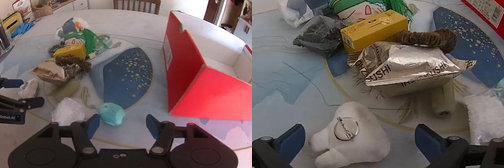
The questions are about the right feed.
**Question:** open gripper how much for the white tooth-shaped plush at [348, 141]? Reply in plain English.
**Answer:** To grasp the white tooth-shaped plush at [348, 141], the gripper must open about 5.7 cm.

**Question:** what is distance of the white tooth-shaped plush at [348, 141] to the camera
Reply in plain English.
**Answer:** From the lens, the white tooth-shaped plush at [348, 141] is about 14.0 cm away.

